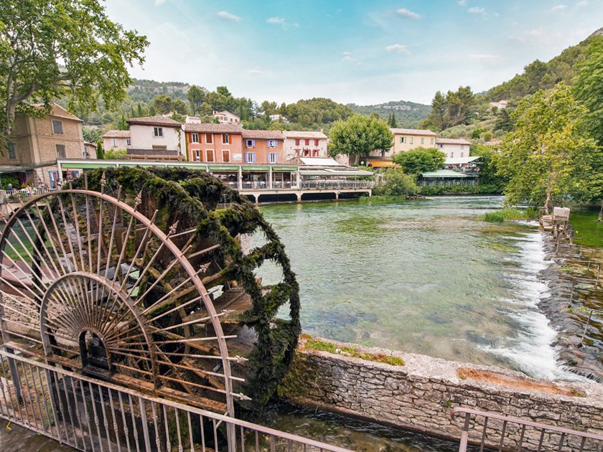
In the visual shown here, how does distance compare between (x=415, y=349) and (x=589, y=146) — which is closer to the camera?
(x=415, y=349)

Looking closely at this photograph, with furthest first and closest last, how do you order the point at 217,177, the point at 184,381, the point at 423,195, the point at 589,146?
the point at 423,195, the point at 589,146, the point at 217,177, the point at 184,381

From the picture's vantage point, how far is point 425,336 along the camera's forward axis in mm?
7454

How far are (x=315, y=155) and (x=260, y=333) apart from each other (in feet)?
149

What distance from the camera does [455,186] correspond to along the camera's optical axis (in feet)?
130

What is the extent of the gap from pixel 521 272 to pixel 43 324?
1333cm

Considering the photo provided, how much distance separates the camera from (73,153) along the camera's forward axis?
30.7m

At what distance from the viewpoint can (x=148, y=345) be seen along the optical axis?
3.91 meters

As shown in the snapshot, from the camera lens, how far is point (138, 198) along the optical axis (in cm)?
363

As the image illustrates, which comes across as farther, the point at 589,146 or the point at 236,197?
the point at 589,146

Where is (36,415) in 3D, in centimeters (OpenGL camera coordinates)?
(-352, -253, -433)

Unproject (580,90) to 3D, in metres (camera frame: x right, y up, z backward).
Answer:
(21.86, 10.60, -24.29)

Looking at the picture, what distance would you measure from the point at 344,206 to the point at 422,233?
12626 millimetres

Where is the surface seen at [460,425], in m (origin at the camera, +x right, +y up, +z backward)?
(2.26, -2.84, -4.45)

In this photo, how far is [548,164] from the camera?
19369 millimetres

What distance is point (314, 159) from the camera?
43588mm

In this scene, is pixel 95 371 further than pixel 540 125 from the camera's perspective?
No

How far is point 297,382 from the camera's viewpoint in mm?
5344

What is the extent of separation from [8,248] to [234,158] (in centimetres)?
2676

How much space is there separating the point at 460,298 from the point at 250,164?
1021 inches

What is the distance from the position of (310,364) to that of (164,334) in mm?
2323

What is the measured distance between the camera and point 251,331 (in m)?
6.07

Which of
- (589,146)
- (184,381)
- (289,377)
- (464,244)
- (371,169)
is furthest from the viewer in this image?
(371,169)
